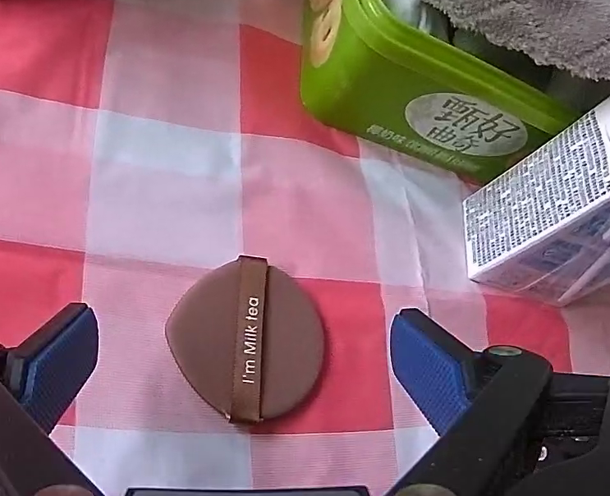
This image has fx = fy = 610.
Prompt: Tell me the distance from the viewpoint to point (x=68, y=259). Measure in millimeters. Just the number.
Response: 183

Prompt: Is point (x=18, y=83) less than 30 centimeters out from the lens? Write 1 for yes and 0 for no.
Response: 1

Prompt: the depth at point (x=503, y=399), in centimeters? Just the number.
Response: 8.8

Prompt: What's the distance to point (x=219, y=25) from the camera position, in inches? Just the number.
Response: 9.7

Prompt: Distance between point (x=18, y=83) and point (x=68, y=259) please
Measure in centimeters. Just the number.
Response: 6.9

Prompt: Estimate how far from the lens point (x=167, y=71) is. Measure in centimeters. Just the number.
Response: 22.6

